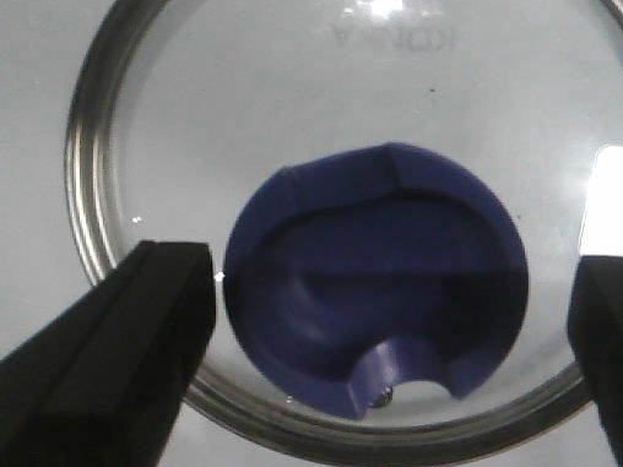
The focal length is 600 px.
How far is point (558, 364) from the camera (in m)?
0.19
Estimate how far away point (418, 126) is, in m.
0.17
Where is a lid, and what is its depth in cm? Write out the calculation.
Position in the image: (379, 164)
Edge pixels: (227, 310), (524, 250)
Apparent size = √((524 - 227)² + (310 - 250)²) = 303 px
True size ≈ 5.9 cm
Depth = focal length × true size / apparent size = 600 × 5.9 / 303 = 11.7 cm
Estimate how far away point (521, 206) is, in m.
0.18
